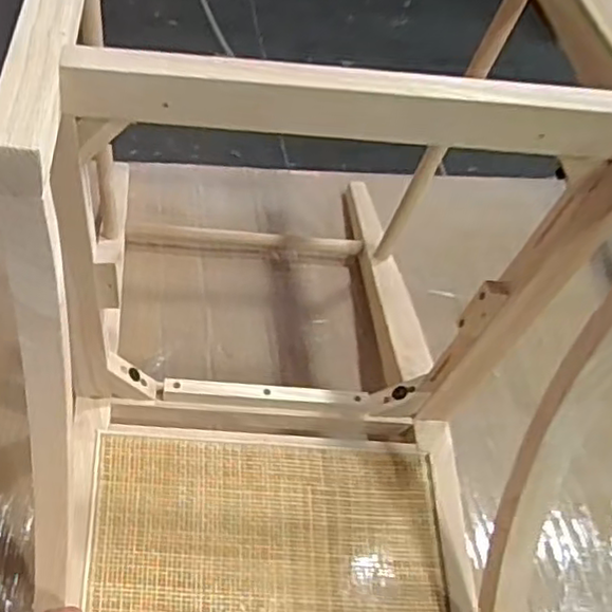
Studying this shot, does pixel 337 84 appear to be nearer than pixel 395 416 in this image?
Yes

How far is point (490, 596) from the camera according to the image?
681 mm

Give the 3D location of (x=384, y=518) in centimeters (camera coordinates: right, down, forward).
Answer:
(8.7, 24.5, 77.8)

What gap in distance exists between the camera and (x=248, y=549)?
2.355 ft

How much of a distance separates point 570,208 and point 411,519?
357 mm

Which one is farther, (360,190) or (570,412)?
(360,190)

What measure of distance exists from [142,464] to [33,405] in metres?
0.215

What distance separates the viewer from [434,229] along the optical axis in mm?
1275

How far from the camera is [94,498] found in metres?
0.699

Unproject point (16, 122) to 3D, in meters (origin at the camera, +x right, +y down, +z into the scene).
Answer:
(-0.194, -0.122, 0.452)

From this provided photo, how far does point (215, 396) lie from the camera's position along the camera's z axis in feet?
2.650

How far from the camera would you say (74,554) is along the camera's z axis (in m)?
0.655

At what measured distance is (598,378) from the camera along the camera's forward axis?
64.3 centimetres

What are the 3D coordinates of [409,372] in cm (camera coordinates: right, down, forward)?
(12.7, 9.2, 91.9)

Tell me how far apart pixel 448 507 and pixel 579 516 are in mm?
204

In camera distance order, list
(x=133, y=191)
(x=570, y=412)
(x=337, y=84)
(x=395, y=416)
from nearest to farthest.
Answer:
(x=337, y=84) < (x=570, y=412) < (x=395, y=416) < (x=133, y=191)

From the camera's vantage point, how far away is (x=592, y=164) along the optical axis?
640 mm

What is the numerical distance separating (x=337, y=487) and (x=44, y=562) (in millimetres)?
348

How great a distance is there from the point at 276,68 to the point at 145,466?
42.8cm

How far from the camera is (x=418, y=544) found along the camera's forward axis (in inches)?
30.42

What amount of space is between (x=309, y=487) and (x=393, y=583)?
138mm

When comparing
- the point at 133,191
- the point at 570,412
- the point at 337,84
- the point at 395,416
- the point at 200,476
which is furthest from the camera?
the point at 133,191
